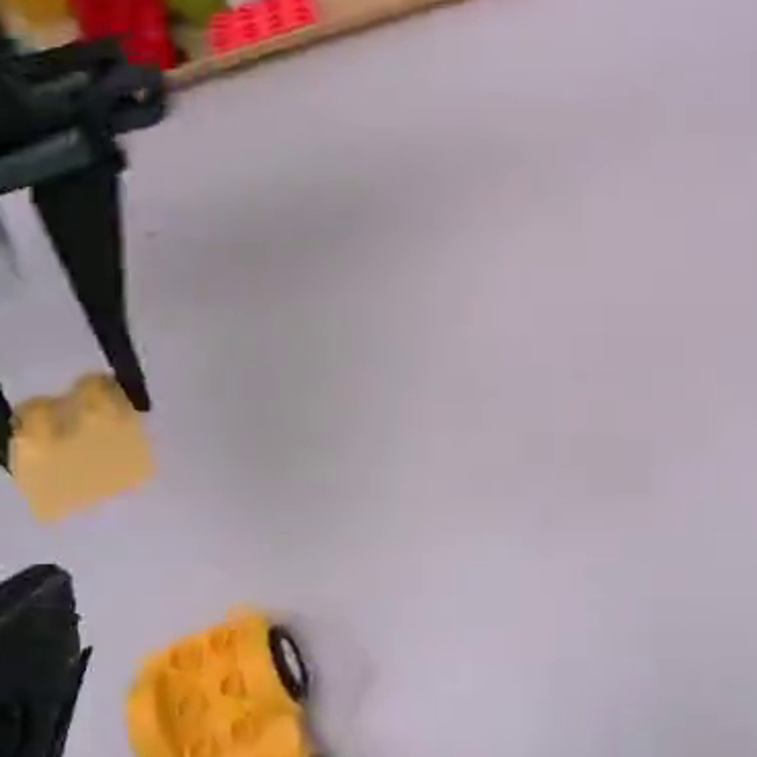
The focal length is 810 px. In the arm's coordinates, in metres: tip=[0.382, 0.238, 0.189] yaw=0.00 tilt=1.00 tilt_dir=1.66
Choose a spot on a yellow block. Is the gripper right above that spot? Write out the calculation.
Yellow block: pixel (83, 448)
Going straight down, the gripper lands at: (554, 732)
Error right in the picture ~ -0.112 m
Error up in the picture ~ 0.059 m
Picture right, in the arm's axes = (cos(yaw), sin(yaw)) = (cos(0.00), sin(0.00)) = (1.000, 0.000)
Picture up, in the arm's axes = (-sin(yaw), cos(yaw)) = (0.000, 1.000)
Move = error right * picture right + error up * picture up = -0.112 * (1.000, 0.000) + 0.059 * (0.000, 1.000) = (-0.112, 0.059) m
New position = tip + move = (0.382, 0.238) + (-0.112, 0.059) = (0.270, 0.297) m
Distance to move = sqrt((-0.112)**2 + 0.059**2) = 0.127 m
Lined up (within 0.02 m)? 0.127 >= 0.02, so no
